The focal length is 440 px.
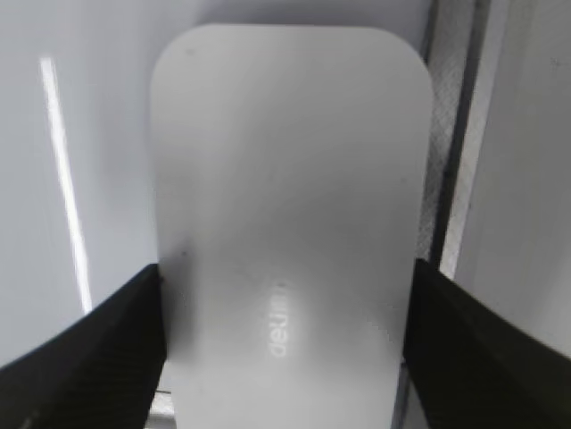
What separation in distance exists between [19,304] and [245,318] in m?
0.111

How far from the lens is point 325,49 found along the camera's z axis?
0.291ft

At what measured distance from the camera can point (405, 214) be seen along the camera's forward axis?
0.098m

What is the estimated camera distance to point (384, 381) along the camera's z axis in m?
0.111

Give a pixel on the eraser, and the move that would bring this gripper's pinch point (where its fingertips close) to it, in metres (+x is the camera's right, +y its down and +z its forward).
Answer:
[286,223], offset (0.001, -0.020, -0.022)

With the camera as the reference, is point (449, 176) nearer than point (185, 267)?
No

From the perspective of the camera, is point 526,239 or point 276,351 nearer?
point 276,351

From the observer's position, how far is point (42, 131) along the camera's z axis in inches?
5.61

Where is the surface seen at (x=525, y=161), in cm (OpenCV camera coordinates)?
(7.1, -1.1, 13.2)

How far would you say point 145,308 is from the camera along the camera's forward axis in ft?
0.329

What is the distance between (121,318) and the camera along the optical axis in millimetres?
88

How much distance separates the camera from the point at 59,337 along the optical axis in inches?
3.25

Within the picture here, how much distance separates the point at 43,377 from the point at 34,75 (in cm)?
10.2

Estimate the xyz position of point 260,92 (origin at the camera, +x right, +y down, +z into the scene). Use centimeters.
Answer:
(-0.6, -2.2, 9.1)

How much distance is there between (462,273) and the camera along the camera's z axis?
0.147 meters

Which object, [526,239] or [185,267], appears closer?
[185,267]

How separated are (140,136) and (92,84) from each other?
0.021 metres

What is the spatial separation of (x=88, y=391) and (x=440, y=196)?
4.15 inches
